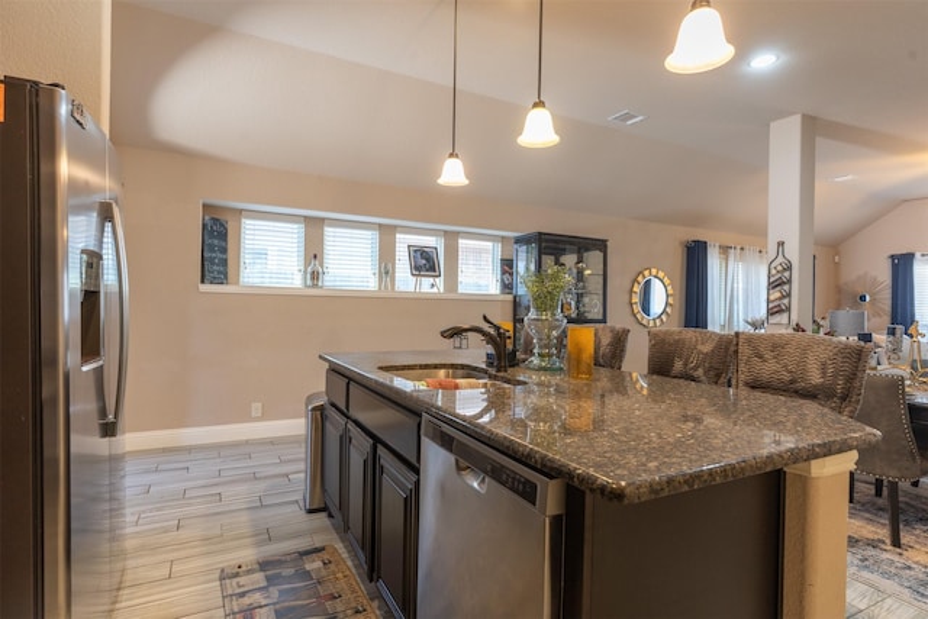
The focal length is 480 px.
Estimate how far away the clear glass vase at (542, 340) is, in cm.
219.0
